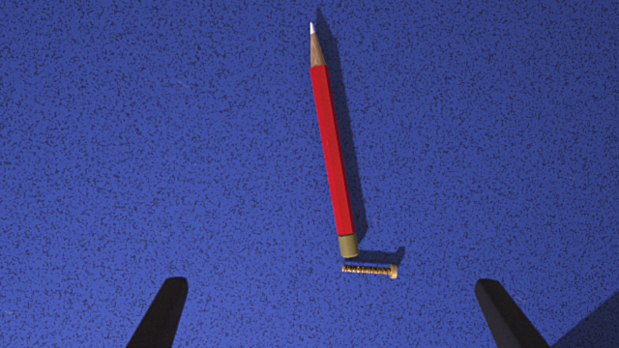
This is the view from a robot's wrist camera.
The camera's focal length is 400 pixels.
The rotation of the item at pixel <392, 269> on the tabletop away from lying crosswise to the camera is 5°.
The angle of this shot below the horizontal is 85°.
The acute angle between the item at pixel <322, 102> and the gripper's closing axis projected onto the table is 80°.
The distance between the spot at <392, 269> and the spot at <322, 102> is 0.10 m.
